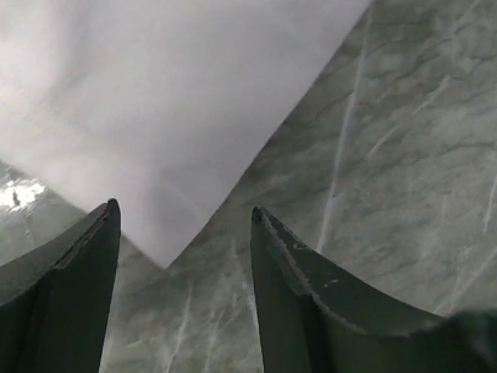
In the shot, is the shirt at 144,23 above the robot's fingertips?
yes
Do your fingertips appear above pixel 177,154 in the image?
no
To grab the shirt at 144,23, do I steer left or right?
left
